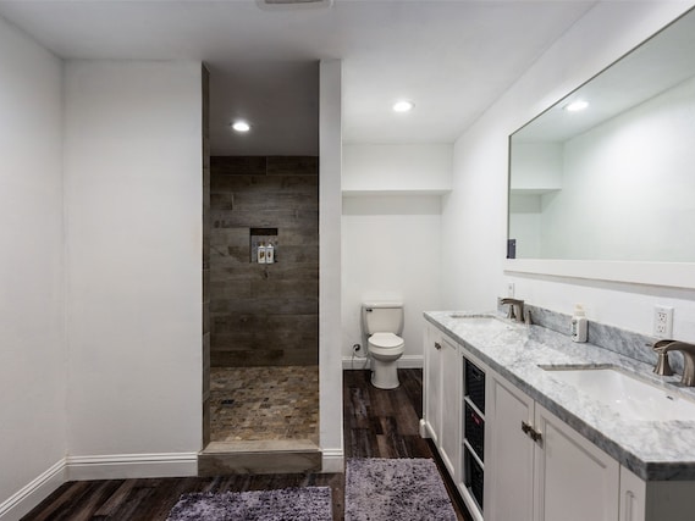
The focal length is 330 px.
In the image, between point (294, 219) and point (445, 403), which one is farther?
point (294, 219)

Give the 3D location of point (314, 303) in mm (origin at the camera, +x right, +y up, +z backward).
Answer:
(-385, -499, -3908)

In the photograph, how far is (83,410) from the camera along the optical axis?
6.35ft

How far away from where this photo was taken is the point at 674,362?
3.83 feet

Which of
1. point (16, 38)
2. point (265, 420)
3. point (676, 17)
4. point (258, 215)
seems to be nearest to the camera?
point (676, 17)

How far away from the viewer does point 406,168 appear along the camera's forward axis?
3.46m

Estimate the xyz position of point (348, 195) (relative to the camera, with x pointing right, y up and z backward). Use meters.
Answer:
(0.01, 0.71, -3.68)

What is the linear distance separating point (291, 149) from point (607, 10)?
2798 millimetres

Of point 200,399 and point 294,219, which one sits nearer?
point 200,399

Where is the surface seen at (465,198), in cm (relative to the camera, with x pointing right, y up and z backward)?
(109, 57, -307)

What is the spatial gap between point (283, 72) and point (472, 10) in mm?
1126

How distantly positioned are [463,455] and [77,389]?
218 centimetres

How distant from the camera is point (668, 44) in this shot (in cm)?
121

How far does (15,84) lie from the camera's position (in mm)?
1640

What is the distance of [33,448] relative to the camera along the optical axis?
173cm

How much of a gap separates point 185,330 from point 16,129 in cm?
130

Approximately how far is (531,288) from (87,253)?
2.65 meters

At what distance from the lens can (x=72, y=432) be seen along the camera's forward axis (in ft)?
6.34

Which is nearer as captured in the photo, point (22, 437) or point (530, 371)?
point (530, 371)

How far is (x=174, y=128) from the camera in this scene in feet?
6.44

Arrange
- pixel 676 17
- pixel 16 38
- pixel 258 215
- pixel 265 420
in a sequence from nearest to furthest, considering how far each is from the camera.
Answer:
pixel 676 17, pixel 16 38, pixel 265 420, pixel 258 215

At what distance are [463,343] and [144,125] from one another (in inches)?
84.6

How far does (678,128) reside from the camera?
3.85 feet
